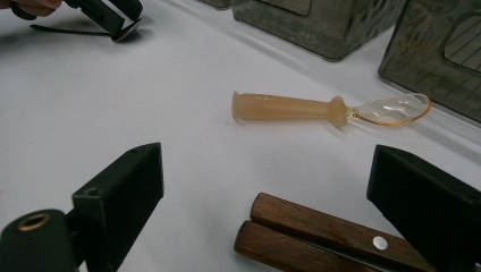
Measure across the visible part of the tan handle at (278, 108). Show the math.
Real size ≈ 7.9 cm
Edge pixels: (232, 106), (347, 112)
Size in the image = √((347 − 232)² + (112 − 106)²) = 115 px
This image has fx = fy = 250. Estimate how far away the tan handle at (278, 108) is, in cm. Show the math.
Distance from the camera = focal length × real size / size in the image = 250 × 7.9 / 115 = 17.2 cm
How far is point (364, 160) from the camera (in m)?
0.150
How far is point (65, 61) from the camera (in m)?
0.272
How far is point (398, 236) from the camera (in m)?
0.118
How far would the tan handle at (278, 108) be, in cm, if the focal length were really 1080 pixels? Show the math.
Distance from the camera = focal length × real size / size in the image = 1080 × 7.9 / 115 = 74.2 cm
